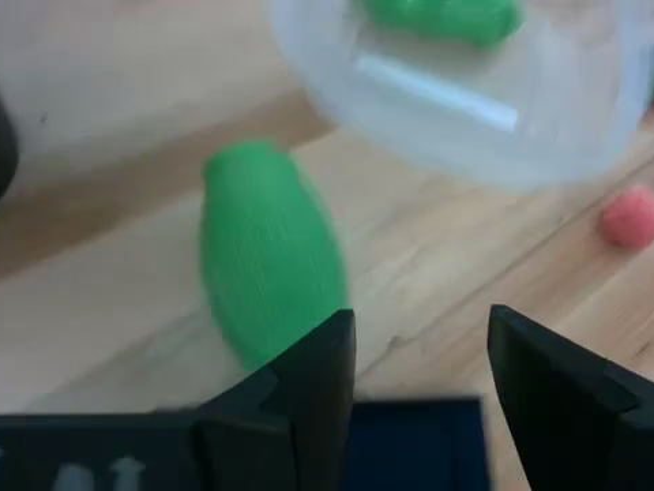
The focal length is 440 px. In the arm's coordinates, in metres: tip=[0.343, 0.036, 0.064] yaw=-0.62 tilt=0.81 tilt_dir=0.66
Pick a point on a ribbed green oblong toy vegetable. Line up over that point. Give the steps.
Ribbed green oblong toy vegetable: pixel (273, 266)
Where the gripper would land: (354, 369)
Offset right in the image ≈ -0.035 m
Offset up in the image ≈ 0.024 m
Image right, in the arm's axes = (cos(yaw), sin(yaw)) = (cos(-0.62), sin(-0.62)) = (0.814, -0.581)
Image up, in the arm's axes = (-sin(yaw), cos(yaw)) = (0.581, 0.814)
Move = offset right × image right + offset up × image up = -0.035 × (0.814, -0.581) + 0.024 × (0.581, 0.814) = (-0.015, 0.040) m
Goal = tip + move = (0.343, 0.036) + (-0.015, 0.040) = (0.328, 0.076) m
Length of the move = √((-0.015)² + 0.040²) = 0.043 m
Lined up already (within 0.02 m)? 0.043 ≥ 0.02, so no
